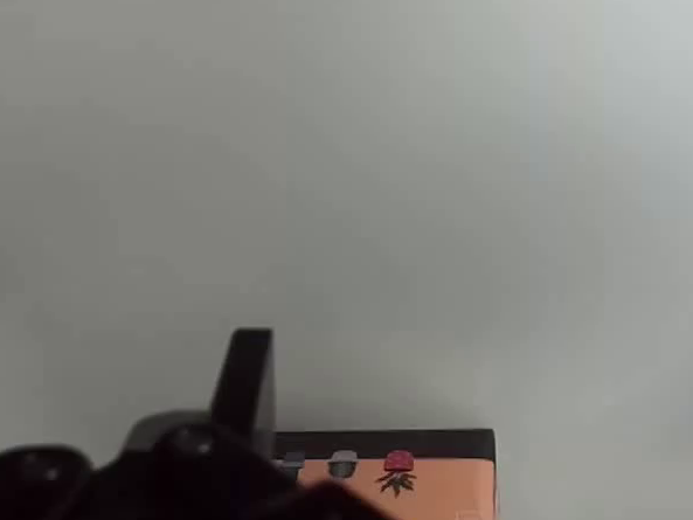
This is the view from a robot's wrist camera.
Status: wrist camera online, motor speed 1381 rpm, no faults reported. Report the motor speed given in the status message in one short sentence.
The motor speed is 1381 rpm.

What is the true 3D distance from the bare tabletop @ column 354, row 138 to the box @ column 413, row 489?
10.6 in

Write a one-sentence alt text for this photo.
A dark gripper reaches in at the bottom of the view beside an orange and black item on a plain grey surface.

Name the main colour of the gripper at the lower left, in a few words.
Black

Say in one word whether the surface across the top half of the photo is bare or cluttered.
Bare

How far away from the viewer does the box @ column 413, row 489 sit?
25.6 in

